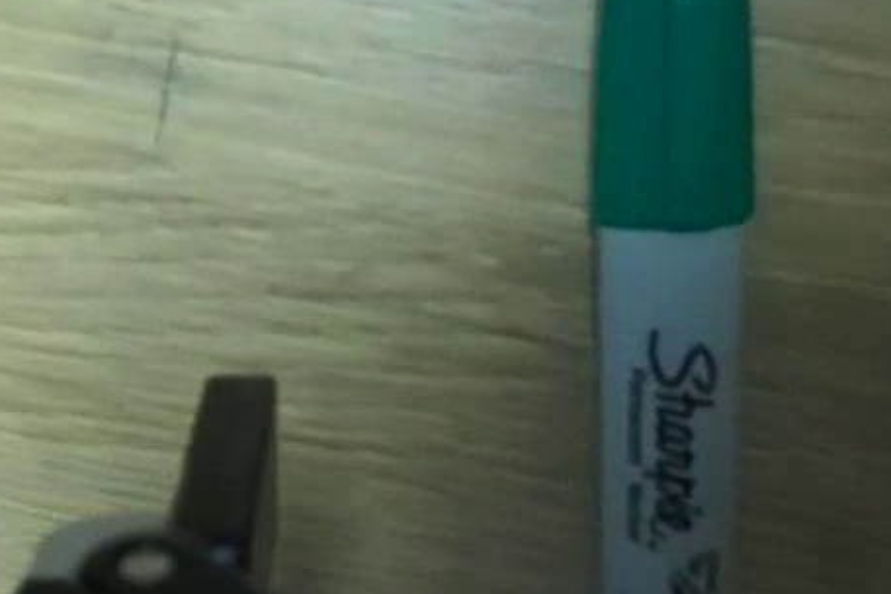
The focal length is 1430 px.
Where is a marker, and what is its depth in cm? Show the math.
Pixel: (675, 178)
Edge pixels: (596, 305), (741, 305)
Apparent size = 741 - 596 = 145 px
Physical size ≈ 2.0 cm
Distance from the camera = focal length · physical size / apparent size = 1430 · 2.0 / 145 = 19.7 cm
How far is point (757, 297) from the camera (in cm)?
21.7
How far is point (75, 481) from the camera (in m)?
0.234
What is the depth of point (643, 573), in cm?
21.2
